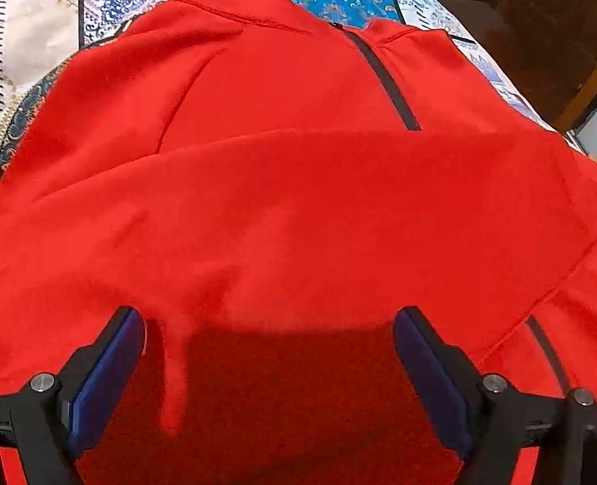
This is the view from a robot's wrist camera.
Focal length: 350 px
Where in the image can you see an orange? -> There isn't an orange in this view.
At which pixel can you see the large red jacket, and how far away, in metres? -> [279, 204], 0.154 m
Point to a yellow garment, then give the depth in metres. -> I don't see any yellow garment in this image.
